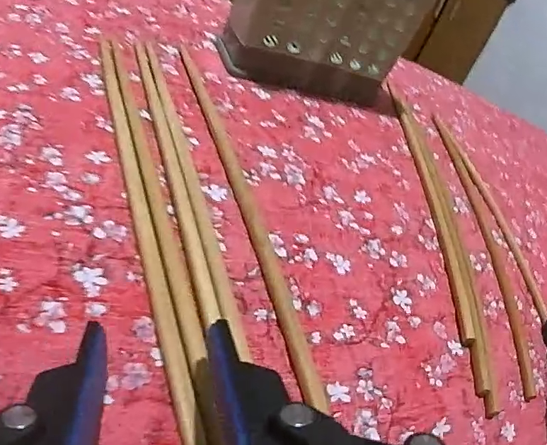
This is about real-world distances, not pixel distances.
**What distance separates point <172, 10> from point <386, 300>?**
~27.9 centimetres

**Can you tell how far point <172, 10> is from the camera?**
~32.5 centimetres

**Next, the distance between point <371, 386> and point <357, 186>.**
~12.1 centimetres

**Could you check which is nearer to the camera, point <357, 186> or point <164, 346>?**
point <164, 346>

